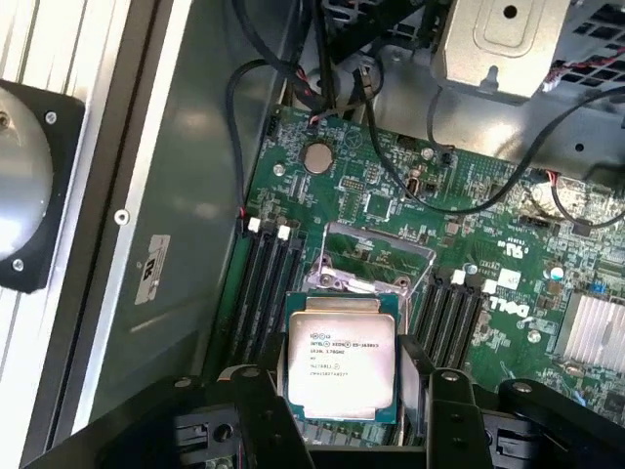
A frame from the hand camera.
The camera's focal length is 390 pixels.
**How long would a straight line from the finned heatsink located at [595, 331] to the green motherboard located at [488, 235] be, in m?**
0.089 m

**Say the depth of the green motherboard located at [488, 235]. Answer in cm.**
25.8 cm

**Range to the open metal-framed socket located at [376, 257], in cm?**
26.5 cm

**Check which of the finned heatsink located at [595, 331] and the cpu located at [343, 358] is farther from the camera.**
the finned heatsink

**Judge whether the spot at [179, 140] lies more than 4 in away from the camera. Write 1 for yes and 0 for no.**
1

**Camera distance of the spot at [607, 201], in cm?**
25.0 cm

